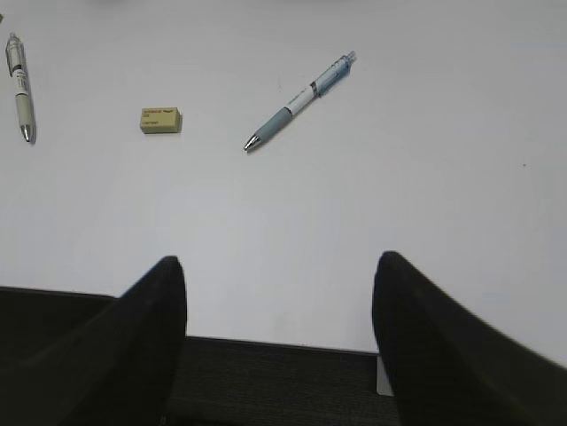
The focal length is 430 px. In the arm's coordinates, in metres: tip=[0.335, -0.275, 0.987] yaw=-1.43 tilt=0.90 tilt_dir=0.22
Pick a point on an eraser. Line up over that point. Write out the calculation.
Eraser: pixel (158, 120)
Spot straight below the gripper: (316, 404)
Gap right in the image ~ -0.122 m
Gap up in the image ~ 0.206 m
Image right, in the arm's axes = (cos(yaw), sin(yaw)) = (cos(-1.43), sin(-1.43)) = (0.140, -0.990)
Image up, in the arm's axes = (-sin(yaw), cos(yaw)) = (0.990, 0.140)
Move = gap right * image right + gap up * image up = -0.122 * (0.140, -0.990) + 0.206 * (0.990, 0.140) = (0.187, 0.150) m
New position = tip + move = (0.335, -0.275) + (0.187, 0.150) = (0.522, -0.125) m
Length of the move = sqrt(0.187**2 + 0.150**2) = 0.240 m
Lined up before the move (within 0.02 m)? 0.240 >= 0.02, so no
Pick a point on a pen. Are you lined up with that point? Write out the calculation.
Pen: pixel (339, 70)
Spot straight below the gripper: (316, 404)
Gap right in the image ~ 0.042 m
Gap up in the image ~ 0.255 m
Image right, in the arm's axes = (cos(yaw), sin(yaw)) = (cos(-1.43), sin(-1.43)) = (0.140, -0.990)
Image up, in the arm's axes = (-sin(yaw), cos(yaw)) = (0.990, 0.140)
Move = gap right * image right + gap up * image up = 0.042 * (0.140, -0.990) + 0.255 * (0.990, 0.140) = (0.258, -0.006) m
New position = tip + move = (0.335, -0.275) + (0.258, -0.006) = (0.593, -0.281) m
Length of the move = sqrt(0.258**2 + (-0.006)**2) = 0.258 m
Lined up (within 0.02 m)? 0.258 >= 0.02, so no
